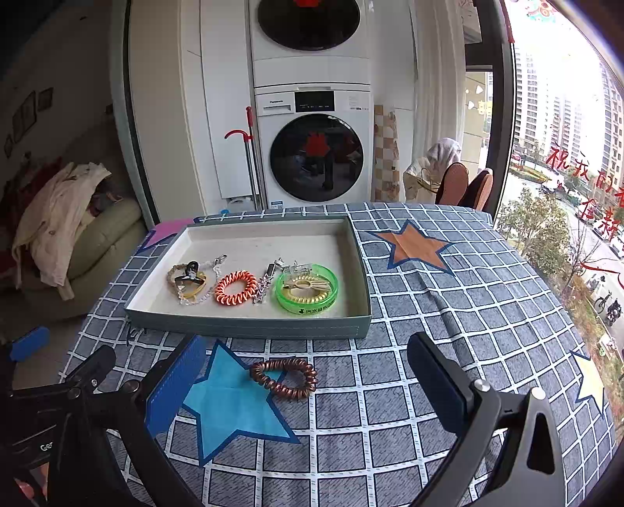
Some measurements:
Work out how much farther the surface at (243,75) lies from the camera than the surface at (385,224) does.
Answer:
46.9 cm
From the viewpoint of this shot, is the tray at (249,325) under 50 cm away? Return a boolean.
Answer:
true
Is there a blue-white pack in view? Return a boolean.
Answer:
false
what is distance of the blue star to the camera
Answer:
18.1 cm
